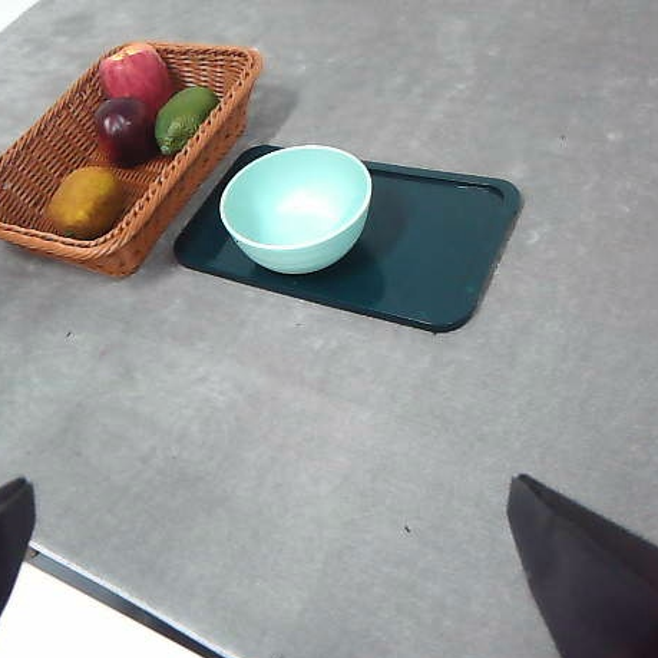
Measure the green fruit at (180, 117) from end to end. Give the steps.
Physical size ≈ 7.1 cm
Edges: (158, 143), (206, 88)
Size in pixels = √((206 − 158)² + (143 − 88)²) = 73 px
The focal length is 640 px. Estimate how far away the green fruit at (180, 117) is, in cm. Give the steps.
Distance from the camera = focal length × physical size / size in pixels = 640 × 7.1 / 73 = 62.2 cm
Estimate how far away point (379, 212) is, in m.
0.559
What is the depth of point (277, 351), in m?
0.493
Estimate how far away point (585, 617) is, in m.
0.097
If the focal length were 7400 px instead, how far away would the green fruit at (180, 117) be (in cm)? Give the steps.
Distance from the camera = focal length × physical size / size in pixels = 7400 × 7.1 / 73 = 719.7 cm
